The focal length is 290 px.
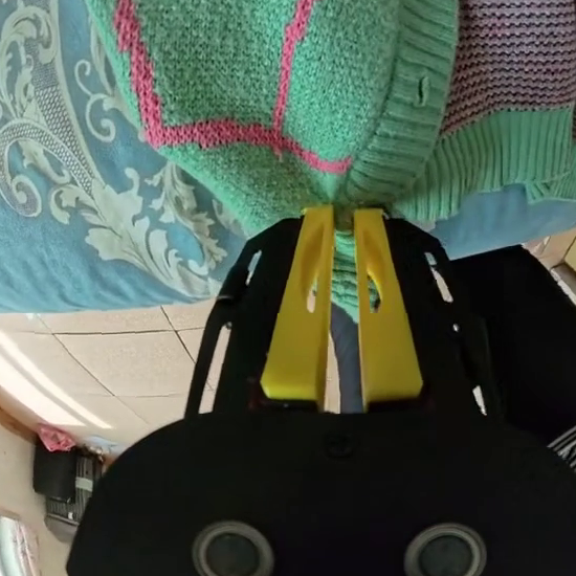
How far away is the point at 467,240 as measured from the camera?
0.830 ft

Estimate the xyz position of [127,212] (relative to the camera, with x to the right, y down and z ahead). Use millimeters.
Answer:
(-114, -47, 187)

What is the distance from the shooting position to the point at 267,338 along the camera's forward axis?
7.9cm

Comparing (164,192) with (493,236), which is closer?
(164,192)

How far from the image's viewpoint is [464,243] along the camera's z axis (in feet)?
0.84

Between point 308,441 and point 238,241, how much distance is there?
17.8 centimetres

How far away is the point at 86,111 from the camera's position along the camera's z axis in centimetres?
13.6

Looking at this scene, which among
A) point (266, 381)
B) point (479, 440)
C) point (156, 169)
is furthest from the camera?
point (156, 169)

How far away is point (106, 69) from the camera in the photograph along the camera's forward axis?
12.1cm

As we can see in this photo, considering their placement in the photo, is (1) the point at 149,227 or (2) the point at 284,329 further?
(1) the point at 149,227

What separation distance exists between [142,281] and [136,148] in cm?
11.1

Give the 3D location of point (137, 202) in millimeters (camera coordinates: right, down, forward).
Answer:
(-103, -52, 182)

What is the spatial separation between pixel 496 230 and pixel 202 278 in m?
0.28

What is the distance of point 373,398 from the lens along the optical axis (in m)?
0.07

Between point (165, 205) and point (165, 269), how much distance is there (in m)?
0.06

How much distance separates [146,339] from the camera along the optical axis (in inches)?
49.59

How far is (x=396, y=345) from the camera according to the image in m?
0.07

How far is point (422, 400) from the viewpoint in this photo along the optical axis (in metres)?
0.06

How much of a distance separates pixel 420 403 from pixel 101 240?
0.23m

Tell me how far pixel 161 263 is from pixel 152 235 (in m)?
0.03

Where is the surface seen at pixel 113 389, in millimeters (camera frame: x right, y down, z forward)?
(-1035, 631, 1580)

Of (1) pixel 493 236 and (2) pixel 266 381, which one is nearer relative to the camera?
(2) pixel 266 381

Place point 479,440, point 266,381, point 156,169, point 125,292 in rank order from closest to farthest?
point 479,440, point 266,381, point 156,169, point 125,292
